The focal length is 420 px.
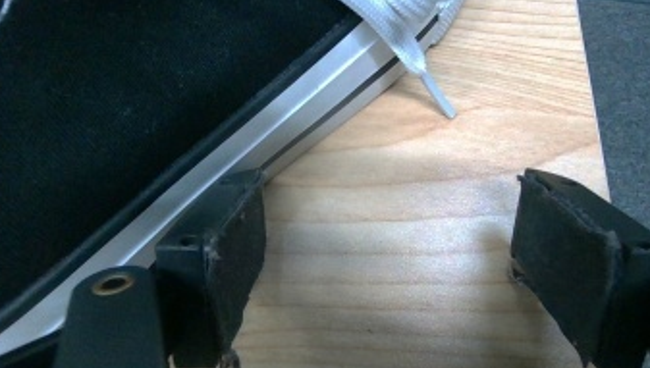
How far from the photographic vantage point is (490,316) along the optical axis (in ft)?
0.321

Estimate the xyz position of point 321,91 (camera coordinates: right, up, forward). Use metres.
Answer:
(-0.001, 0.023, 0.105)

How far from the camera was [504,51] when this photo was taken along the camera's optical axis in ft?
0.450

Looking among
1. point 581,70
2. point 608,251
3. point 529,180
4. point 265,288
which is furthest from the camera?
point 581,70

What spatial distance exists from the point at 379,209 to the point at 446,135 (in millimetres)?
32

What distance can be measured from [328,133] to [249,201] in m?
0.049

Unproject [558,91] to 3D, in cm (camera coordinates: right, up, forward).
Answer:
(7.4, 2.9, 12.8)

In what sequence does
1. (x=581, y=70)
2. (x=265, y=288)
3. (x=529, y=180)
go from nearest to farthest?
1. (x=529, y=180)
2. (x=265, y=288)
3. (x=581, y=70)

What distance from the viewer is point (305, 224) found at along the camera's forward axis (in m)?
0.112

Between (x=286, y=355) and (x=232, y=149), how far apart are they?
49 millimetres

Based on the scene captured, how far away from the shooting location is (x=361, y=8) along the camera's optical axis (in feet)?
0.319

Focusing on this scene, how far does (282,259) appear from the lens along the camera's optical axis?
108 millimetres

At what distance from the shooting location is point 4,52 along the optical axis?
6.6 cm

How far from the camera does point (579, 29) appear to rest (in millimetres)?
140

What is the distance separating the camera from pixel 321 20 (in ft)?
0.322

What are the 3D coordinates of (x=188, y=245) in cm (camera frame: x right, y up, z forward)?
(-2.1, -1.0, 6.7)

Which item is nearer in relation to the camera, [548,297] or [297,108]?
[548,297]

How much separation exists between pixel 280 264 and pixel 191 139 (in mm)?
39

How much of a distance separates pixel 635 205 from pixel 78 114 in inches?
36.52

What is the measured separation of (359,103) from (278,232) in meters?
0.045

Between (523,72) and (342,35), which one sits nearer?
(342,35)

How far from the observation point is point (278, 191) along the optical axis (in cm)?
11.8

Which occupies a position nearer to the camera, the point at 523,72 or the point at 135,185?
the point at 135,185
